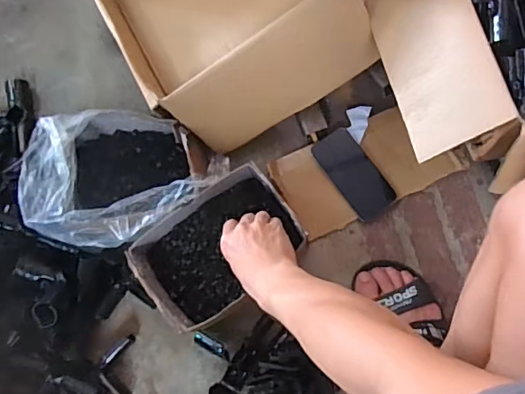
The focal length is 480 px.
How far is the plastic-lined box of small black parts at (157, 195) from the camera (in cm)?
67.8
